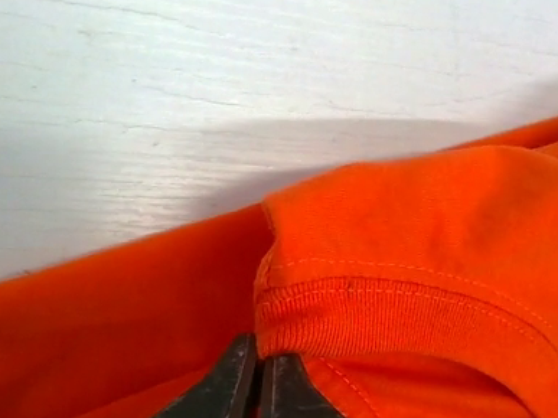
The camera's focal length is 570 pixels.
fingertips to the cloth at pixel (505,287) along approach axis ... 2.6 centimeters.
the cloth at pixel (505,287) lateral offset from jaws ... Right by 7.1 centimeters.
